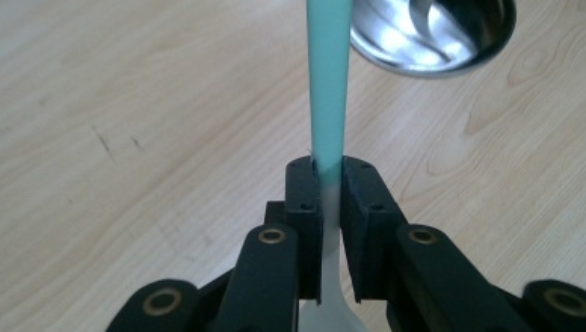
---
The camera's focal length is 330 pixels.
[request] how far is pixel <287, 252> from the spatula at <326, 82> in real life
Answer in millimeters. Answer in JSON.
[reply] {"estimate_mm": 44}
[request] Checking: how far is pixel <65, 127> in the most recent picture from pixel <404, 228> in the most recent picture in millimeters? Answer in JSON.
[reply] {"estimate_mm": 290}
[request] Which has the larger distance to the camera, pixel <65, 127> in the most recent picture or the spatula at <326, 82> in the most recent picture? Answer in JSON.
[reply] {"estimate": "pixel <65, 127> in the most recent picture"}
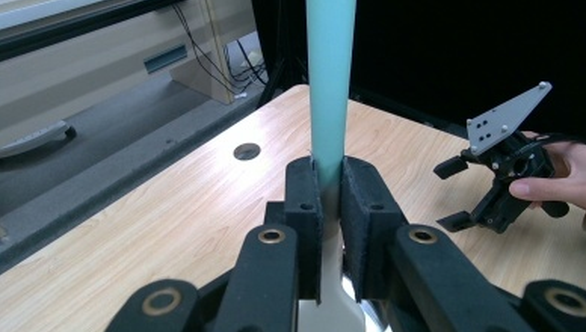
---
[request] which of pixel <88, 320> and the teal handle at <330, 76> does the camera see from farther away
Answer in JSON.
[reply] {"estimate": "pixel <88, 320>"}
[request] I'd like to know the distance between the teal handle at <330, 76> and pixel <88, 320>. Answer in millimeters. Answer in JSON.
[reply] {"estimate_mm": 442}
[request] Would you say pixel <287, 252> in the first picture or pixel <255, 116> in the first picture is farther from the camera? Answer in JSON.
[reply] {"estimate": "pixel <255, 116> in the first picture"}
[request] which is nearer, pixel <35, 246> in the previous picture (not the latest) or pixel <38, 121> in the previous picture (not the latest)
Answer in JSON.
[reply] {"estimate": "pixel <35, 246> in the previous picture (not the latest)"}
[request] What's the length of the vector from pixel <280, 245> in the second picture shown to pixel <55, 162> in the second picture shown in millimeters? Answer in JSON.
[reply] {"estimate_mm": 1873}
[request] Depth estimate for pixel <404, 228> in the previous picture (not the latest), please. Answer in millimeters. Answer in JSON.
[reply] {"estimate_mm": 74}
